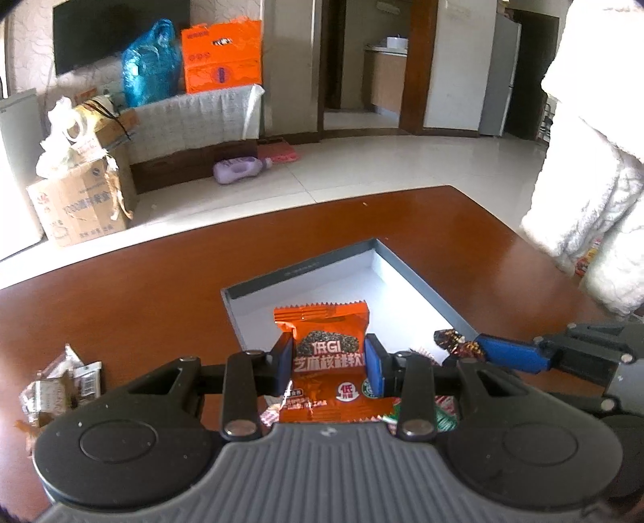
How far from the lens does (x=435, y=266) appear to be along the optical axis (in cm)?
36.1

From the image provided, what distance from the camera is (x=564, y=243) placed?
439 millimetres

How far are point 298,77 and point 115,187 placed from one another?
4.606ft

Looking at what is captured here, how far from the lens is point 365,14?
2454 millimetres

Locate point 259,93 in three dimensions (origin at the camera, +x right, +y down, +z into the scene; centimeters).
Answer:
(-35.6, -91.1, 134.5)

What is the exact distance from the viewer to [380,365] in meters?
0.106

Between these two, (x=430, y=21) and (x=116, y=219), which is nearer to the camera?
(x=116, y=219)

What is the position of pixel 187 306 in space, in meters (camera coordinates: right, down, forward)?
(-0.152, 0.044, 0.299)

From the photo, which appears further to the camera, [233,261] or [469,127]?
[469,127]

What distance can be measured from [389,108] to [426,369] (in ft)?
10.731

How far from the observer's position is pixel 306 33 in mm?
1531

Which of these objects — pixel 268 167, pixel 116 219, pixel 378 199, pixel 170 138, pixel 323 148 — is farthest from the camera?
pixel 323 148

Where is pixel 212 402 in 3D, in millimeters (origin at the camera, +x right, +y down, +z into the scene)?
(-97, 116, 220)

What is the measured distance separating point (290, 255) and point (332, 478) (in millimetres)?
333

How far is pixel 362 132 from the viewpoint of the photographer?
2348 millimetres

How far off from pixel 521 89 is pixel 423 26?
185.7 centimetres

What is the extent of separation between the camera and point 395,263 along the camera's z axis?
0.304 metres

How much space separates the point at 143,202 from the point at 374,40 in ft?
10.107

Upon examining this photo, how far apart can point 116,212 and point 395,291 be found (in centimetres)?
131.3

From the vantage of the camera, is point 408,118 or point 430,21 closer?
point 430,21

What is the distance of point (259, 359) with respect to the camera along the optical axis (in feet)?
0.348

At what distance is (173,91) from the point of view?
127.6 centimetres

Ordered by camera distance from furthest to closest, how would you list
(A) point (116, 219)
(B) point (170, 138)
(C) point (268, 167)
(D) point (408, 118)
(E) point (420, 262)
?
(D) point (408, 118), (C) point (268, 167), (B) point (170, 138), (A) point (116, 219), (E) point (420, 262)
